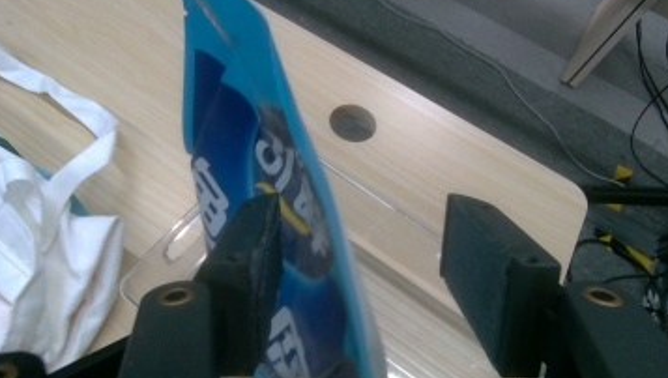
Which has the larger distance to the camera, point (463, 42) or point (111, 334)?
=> Point (463, 42)
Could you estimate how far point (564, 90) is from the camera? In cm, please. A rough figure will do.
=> 149 cm
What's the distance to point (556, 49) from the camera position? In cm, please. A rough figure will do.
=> 160 cm
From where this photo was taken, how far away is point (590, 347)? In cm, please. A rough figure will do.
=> 6 cm
